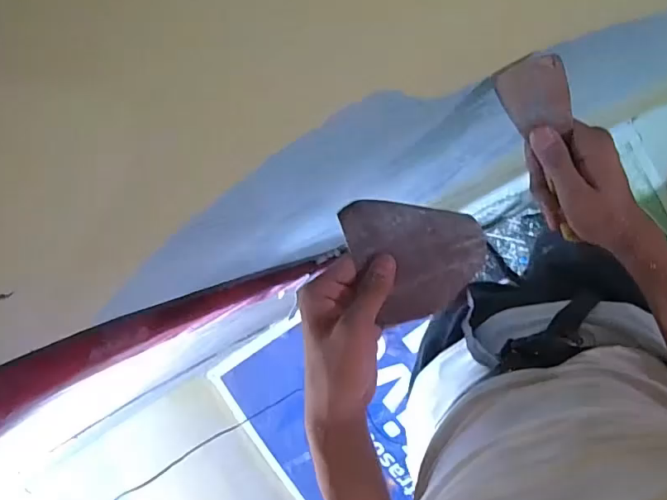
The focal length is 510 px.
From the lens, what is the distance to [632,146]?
68.58 inches

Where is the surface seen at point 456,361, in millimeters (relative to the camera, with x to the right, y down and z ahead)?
(124, 113, 499)

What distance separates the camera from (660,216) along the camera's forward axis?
1.704m

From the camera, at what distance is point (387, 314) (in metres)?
0.391

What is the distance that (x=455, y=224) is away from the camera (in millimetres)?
371

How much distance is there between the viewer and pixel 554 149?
33.4cm

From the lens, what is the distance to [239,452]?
2.151m

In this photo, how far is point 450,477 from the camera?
0.985ft

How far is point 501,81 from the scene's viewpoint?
1.025ft

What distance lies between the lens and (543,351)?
1.297 feet
